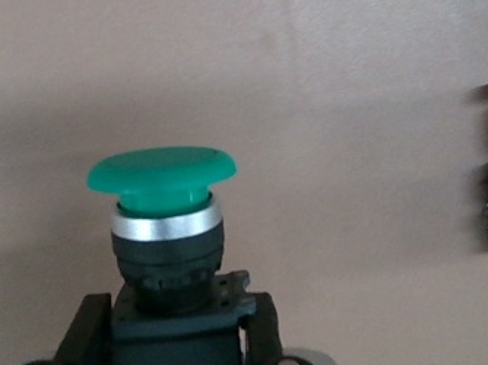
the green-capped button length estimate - 34 millimetres
